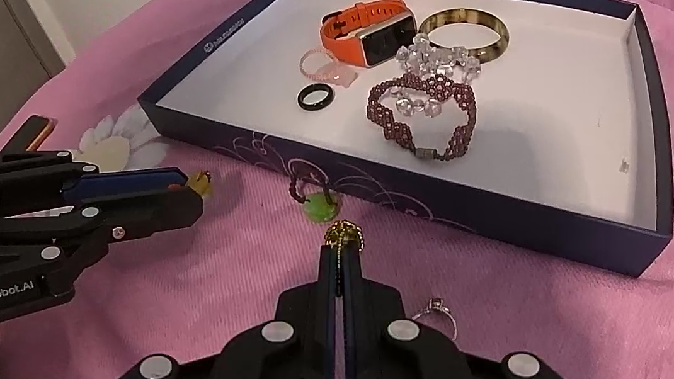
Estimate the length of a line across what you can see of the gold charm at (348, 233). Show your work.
Physical size ≈ 1.3 cm
Edges: (325, 232), (363, 235)
Size in the image = √((363 - 325)² + (235 - 232)²) = 38 px
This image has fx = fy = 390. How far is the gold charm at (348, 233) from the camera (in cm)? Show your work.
Distance = focal length · physical size / size in the image = 390 · 1.3 / 38 = 13.3 cm
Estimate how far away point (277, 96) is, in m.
0.24
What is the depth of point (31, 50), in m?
1.03
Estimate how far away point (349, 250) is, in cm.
11.5
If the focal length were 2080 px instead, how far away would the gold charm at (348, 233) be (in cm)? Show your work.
Distance = focal length · physical size / size in the image = 2080 · 1.3 / 38 = 71.2 cm
